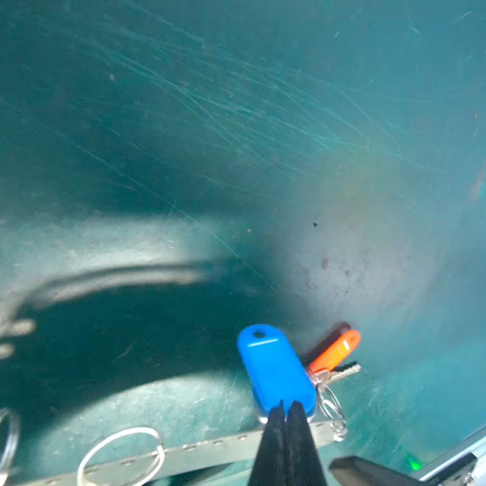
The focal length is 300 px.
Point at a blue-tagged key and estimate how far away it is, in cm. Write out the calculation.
Pixel: (274, 367)
Edges: (251, 380), (301, 363)
Span in the image = √((301 - 251)² + (380 - 363)²) = 53 px
Physical span ≈ 2.1 cm
Distance from the camera = focal length · physical span / span in the image = 300 · 2.1 / 53 = 11.9 cm
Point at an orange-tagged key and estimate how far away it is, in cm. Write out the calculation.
Pixel: (343, 346)
Edges: (316, 371), (359, 332)
Span in the image = √((359 - 316)² + (371 - 332)²) = 58 px
Physical span ≈ 3.8 cm
Distance from the camera = focal length · physical span / span in the image = 300 · 3.8 / 58 = 19.7 cm
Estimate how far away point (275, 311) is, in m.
0.17
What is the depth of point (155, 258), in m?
0.13
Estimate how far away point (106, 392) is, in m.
0.14
